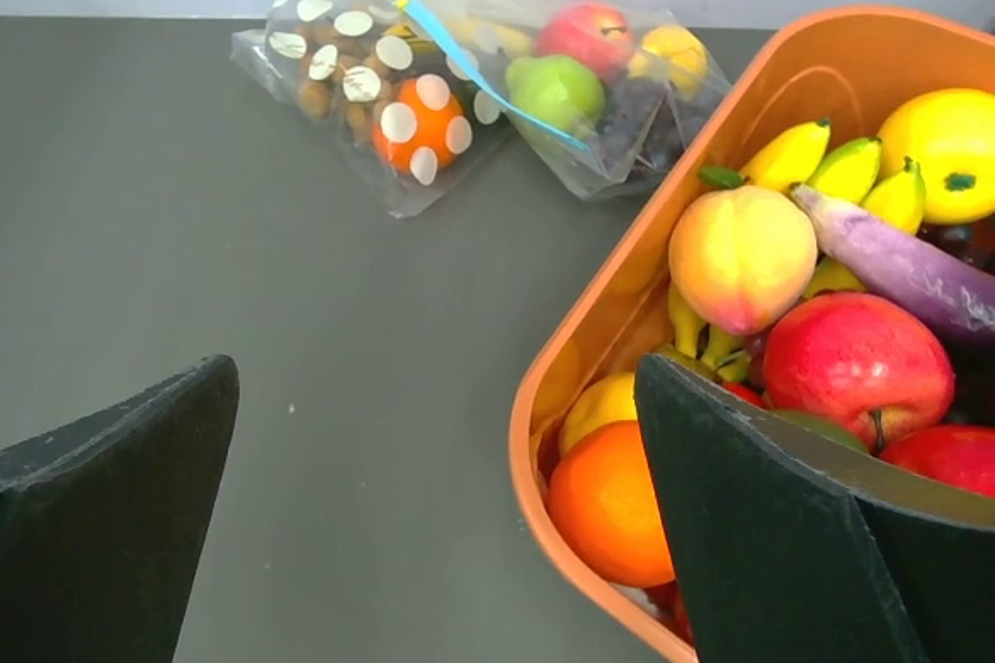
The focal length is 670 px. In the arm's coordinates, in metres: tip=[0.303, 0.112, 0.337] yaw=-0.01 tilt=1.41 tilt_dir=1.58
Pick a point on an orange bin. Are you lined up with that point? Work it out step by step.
Orange bin: at (846, 65)
Where the gripper would land if lowered straight down: (487, 564)
Error right in the picture ≈ 0.243 m
Error up in the picture ≈ 0.275 m
Picture right, in the arm's axes = (cos(yaw), sin(yaw)) = (cos(-0.01), sin(-0.01)) = (1.000, -0.010)
Picture up, in the arm's axes = (-sin(yaw), cos(yaw)) = (0.010, 1.000)
Move = error right · picture right + error up · picture up = 0.243 · (1.000, -0.010) + 0.275 · (0.010, 1.000) = (0.246, 0.273) m
New position = tip + move = (0.303, 0.112) + (0.246, 0.273) = (0.549, 0.385) m
Length of the move = √(0.246² + 0.273²) = 0.367 m
Lined up (within 0.02 m)? 0.367 ≥ 0.02, so no
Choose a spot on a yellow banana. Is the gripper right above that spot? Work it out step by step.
Yellow banana: at (793, 155)
Where the gripper would land if lowered straight down: (487, 564)
Error right in the picture ≈ 0.187 m
Error up in the picture ≈ 0.198 m
Picture right, in the arm's axes = (cos(yaw), sin(yaw)) = (cos(-0.01), sin(-0.01)) = (1.000, -0.010)
Picture up, in the arm's axes = (-sin(yaw), cos(yaw)) = (0.010, 1.000)
Move = error right · picture right + error up · picture up = 0.187 · (1.000, -0.010) + 0.198 · (0.010, 1.000) = (0.189, 0.196) m
New position = tip + move = (0.303, 0.112) + (0.189, 0.196) = (0.492, 0.308) m
Length of the move = √(0.189² + 0.196²) = 0.272 m
Lined up (within 0.02 m)? 0.272 ≥ 0.02, so no
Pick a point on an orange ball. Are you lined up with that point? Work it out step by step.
Orange ball: at (604, 507)
Where the gripper would land if lowered straight down: (487, 564)
Error right in the picture ≈ 0.058 m
Error up in the picture ≈ 0.005 m
Picture right, in the arm's axes = (cos(yaw), sin(yaw)) = (cos(-0.01), sin(-0.01)) = (1.000, -0.010)
Picture up, in the arm's axes = (-sin(yaw), cos(yaw)) = (0.010, 1.000)
Move = error right · picture right + error up · picture up = 0.058 · (1.000, -0.010) + 0.005 · (0.010, 1.000) = (0.058, 0.004) m
New position = tip + move = (0.303, 0.112) + (0.058, 0.004) = (0.361, 0.116) m
Length of the move = √(0.058² + 0.004²) = 0.058 m
Lined up (within 0.02 m)? 0.058 ≥ 0.02, so no
